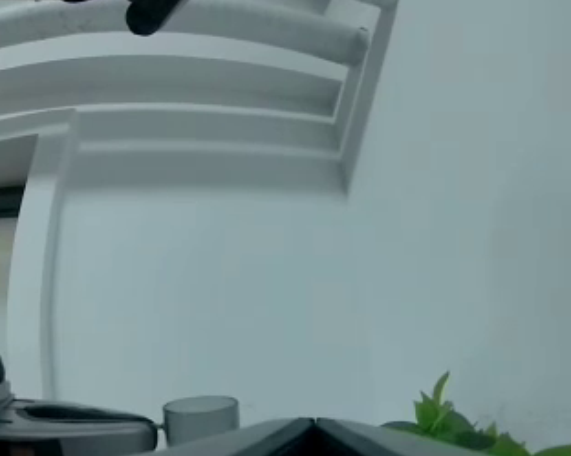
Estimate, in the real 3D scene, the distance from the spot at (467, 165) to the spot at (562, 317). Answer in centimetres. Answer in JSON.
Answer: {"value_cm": 31.5}
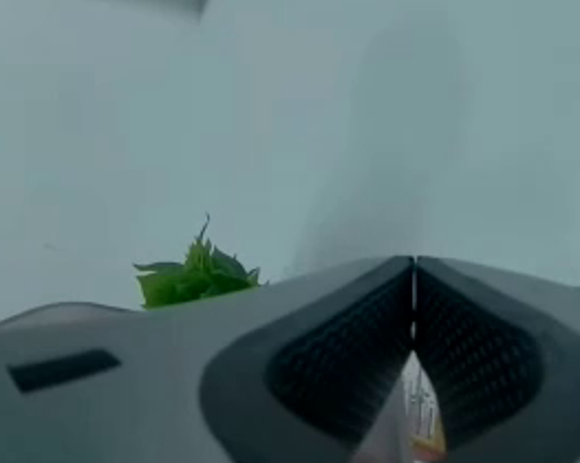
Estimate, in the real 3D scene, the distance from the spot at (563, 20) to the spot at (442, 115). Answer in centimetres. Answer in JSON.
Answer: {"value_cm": 19.9}
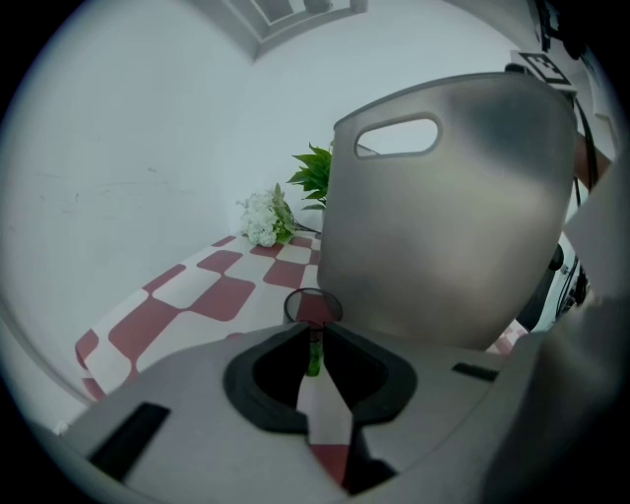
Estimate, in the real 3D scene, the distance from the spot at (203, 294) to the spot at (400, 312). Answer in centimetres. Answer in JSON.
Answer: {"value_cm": 23.8}
